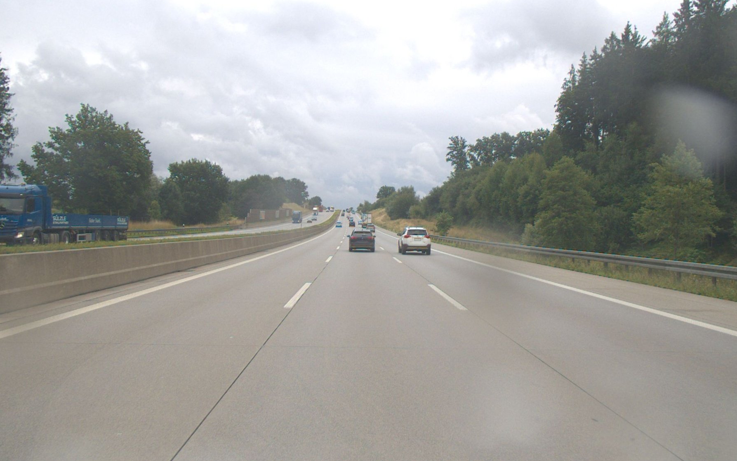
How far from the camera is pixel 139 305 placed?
1297 cm

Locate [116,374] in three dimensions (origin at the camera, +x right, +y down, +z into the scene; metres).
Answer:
(-2.64, 1.44, 6.99)

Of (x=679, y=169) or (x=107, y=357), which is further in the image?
(x=679, y=169)

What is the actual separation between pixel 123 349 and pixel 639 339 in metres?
7.12

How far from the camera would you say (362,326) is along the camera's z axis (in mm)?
10649

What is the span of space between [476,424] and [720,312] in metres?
9.97

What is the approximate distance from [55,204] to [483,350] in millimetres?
36947

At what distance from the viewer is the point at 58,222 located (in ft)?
131

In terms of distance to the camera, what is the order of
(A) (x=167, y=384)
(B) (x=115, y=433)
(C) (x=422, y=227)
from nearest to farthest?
(B) (x=115, y=433) < (A) (x=167, y=384) < (C) (x=422, y=227)

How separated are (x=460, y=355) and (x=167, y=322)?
4990mm

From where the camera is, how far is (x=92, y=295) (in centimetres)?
1512

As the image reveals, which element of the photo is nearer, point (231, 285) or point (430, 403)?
point (430, 403)

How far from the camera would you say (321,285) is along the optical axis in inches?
715

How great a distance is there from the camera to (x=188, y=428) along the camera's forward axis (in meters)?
5.17

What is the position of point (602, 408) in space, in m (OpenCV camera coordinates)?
(2.07, 1.51, 5.91)

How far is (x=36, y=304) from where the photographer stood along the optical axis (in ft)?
42.4

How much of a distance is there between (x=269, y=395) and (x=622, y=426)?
3.10 meters

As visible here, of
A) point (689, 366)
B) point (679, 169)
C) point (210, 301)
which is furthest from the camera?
point (679, 169)

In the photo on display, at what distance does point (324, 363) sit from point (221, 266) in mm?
19477

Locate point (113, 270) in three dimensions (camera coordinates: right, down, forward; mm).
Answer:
(-6591, 989, 17189)

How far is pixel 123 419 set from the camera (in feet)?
17.4

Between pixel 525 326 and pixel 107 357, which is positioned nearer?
pixel 107 357

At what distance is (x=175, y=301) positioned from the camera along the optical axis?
13.8 metres
